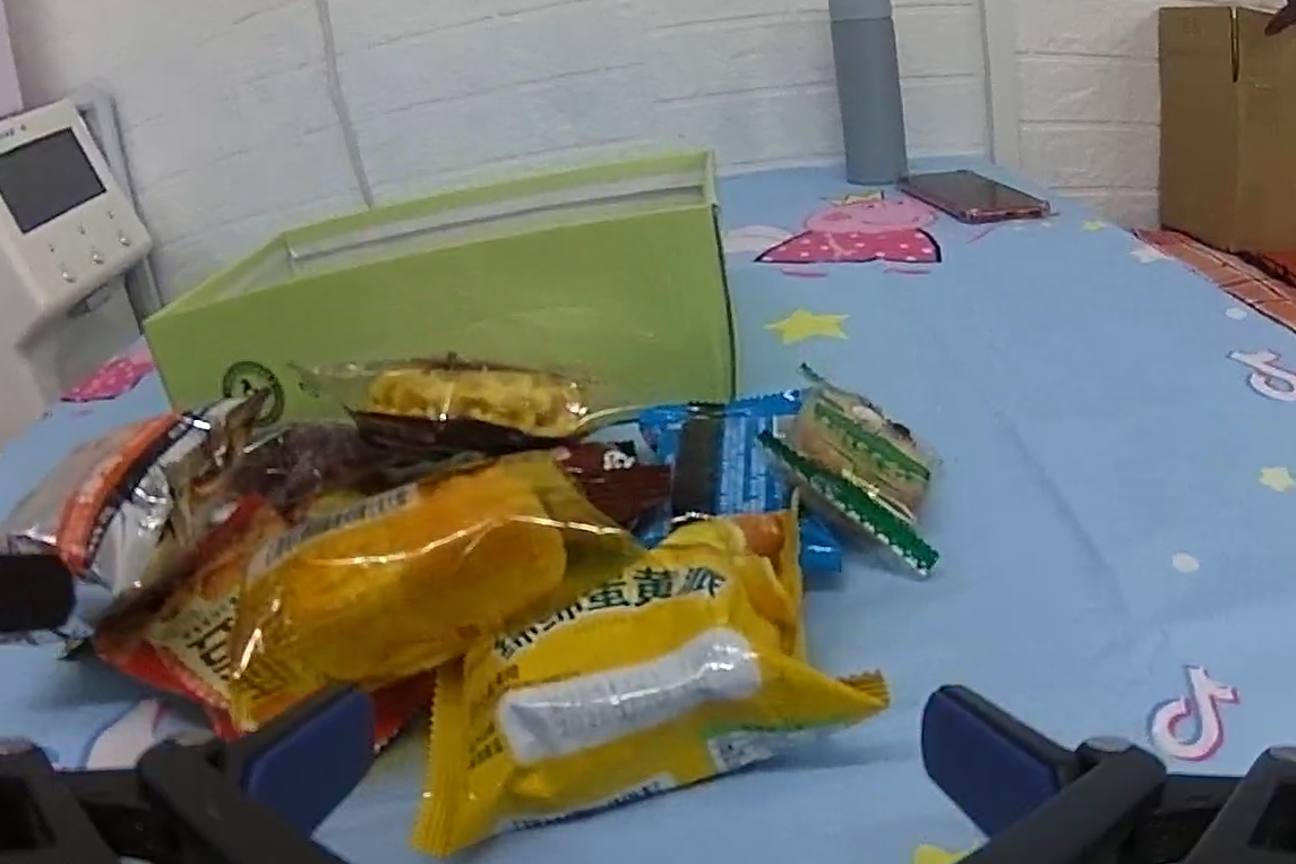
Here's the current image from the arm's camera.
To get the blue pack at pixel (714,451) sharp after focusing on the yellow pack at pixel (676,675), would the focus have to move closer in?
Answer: no
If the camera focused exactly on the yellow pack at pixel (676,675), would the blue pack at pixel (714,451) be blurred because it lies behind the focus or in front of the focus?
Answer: behind the focus
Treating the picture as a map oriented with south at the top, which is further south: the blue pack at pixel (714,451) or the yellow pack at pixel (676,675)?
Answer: the blue pack
